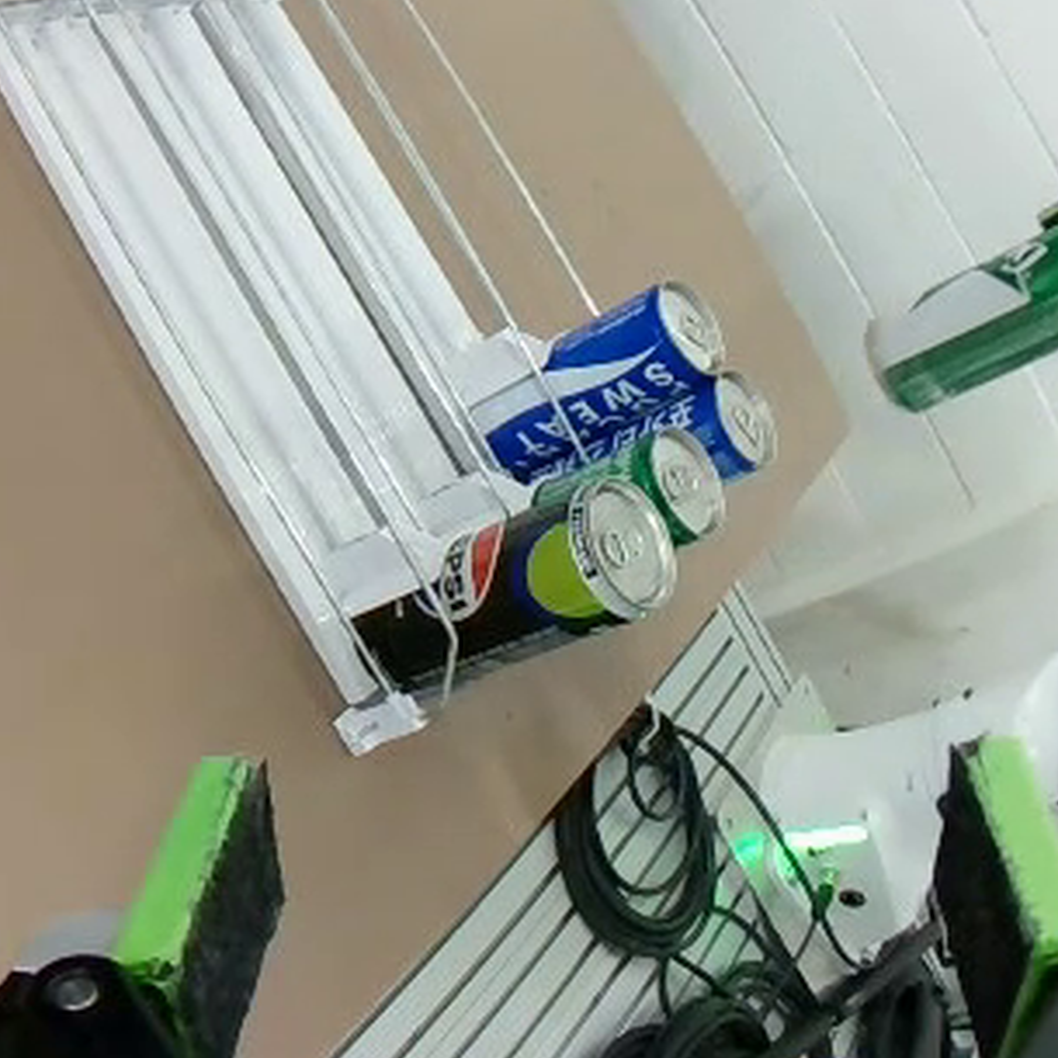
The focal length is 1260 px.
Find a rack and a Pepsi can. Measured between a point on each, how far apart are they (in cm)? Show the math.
Rack: at (320, 355), depth ≈ 59.7 cm
Pepsi can: at (643, 355), depth ≈ 58.3 cm
Offset in the image plane ≈ 15.2 cm
Depth offset = 59.7 − 58.3 = 1.4 cm
Total distance = √(offset in the image plane² + depth offset²) = √(15.2² + 1.4²) = 15.3 cm
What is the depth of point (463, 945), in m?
0.705
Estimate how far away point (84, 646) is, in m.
0.451
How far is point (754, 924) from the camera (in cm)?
90.3
